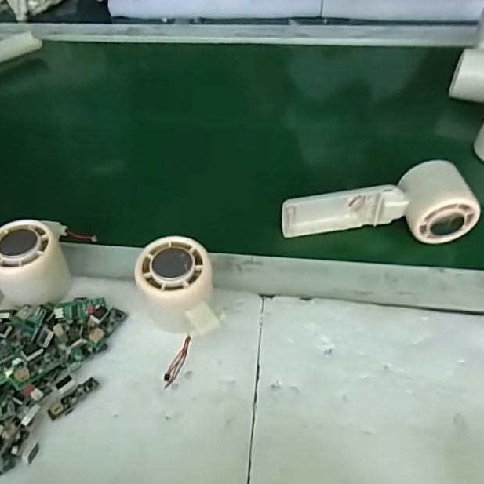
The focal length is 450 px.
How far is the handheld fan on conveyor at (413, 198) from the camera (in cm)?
42.3
